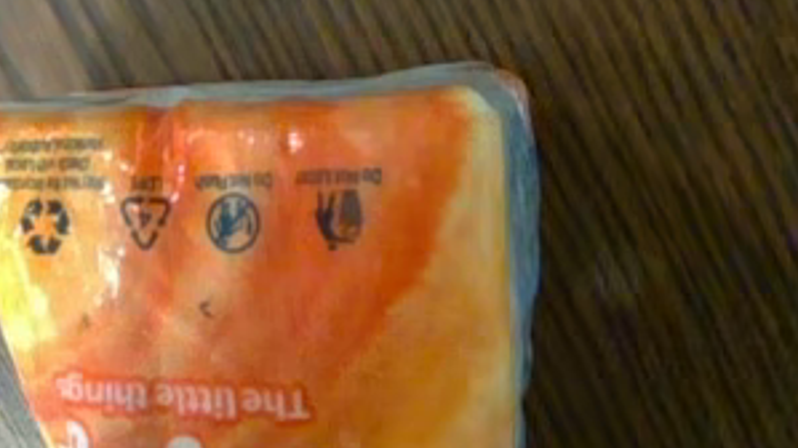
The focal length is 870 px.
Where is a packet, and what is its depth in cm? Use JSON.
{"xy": [257, 244], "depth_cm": 7.0}
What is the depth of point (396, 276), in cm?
6.9
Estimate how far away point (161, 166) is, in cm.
7.2
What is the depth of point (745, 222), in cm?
8.1
